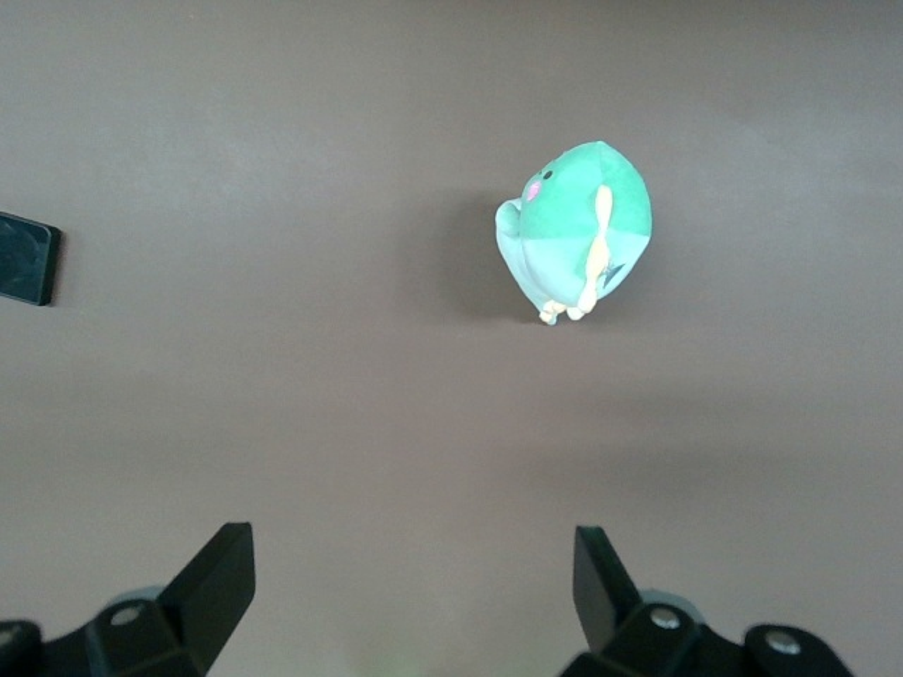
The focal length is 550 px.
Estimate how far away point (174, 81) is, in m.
0.553
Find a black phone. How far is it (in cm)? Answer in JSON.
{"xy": [30, 246], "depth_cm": 56.0}
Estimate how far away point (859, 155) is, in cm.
57.1
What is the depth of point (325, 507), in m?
0.614
